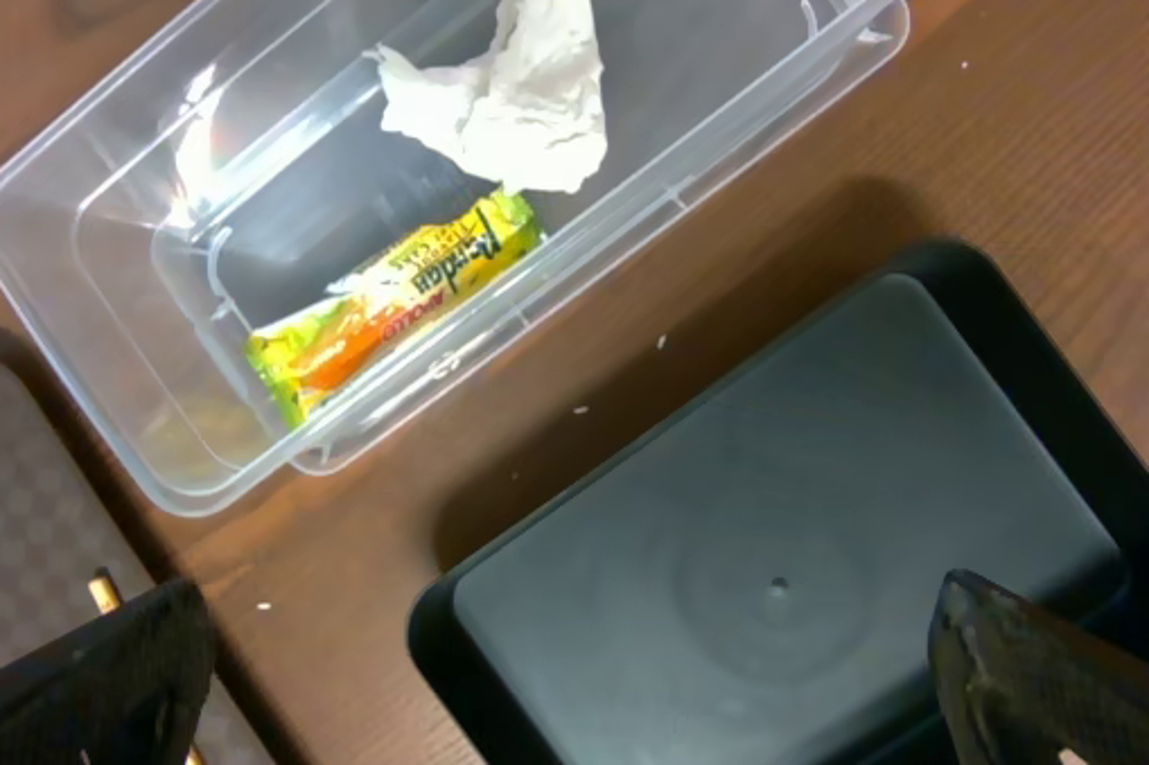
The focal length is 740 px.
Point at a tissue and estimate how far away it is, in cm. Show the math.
Position in the image: (518, 82)
Edge pixels: (385, 110), (601, 72)
Size in pixels = √((601 − 385)² + (110 − 72)²) = 219 px
Actual size ≈ 8.9 cm
Distance from the camera = focal length × actual size / size in pixels = 740 × 8.9 / 219 = 30.1 cm
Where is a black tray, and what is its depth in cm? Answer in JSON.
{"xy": [809, 535], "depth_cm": 31.3}
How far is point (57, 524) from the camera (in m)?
0.344
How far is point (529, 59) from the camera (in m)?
0.287
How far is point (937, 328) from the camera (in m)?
0.306
